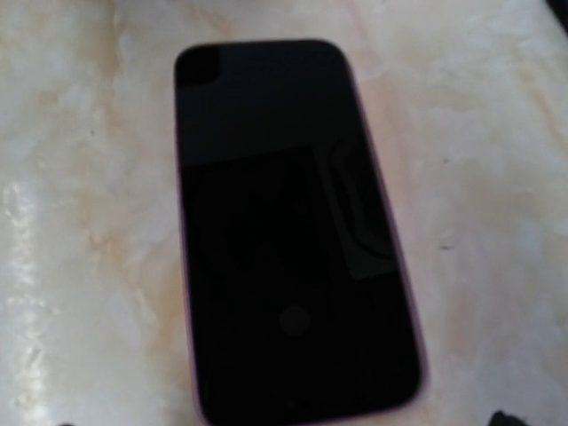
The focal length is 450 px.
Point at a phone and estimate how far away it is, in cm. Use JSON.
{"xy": [304, 335], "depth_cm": 14.3}
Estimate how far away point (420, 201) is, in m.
0.167
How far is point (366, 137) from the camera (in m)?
0.173
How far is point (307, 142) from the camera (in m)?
0.168
